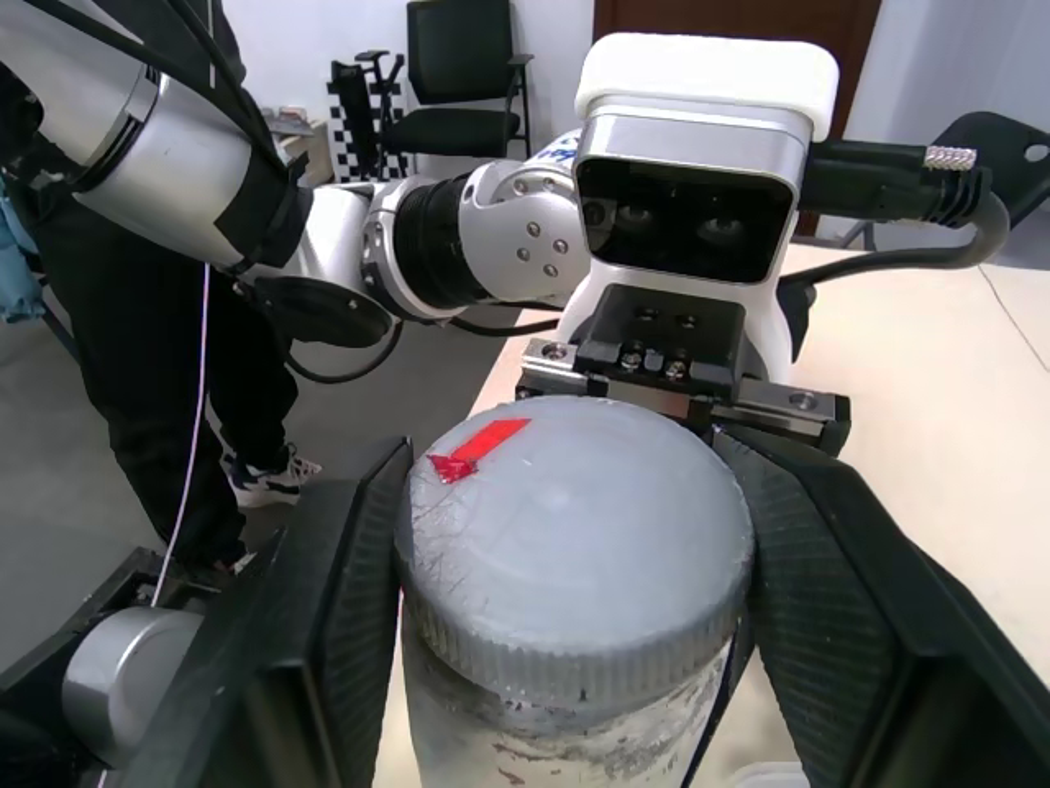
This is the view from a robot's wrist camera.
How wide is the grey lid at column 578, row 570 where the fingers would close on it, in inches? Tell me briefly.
The estimated width of the grey lid at column 578, row 570 is 1.7 in.
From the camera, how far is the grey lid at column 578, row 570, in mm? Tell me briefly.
The grey lid at column 578, row 570 appears at a camera distance of 75 mm.
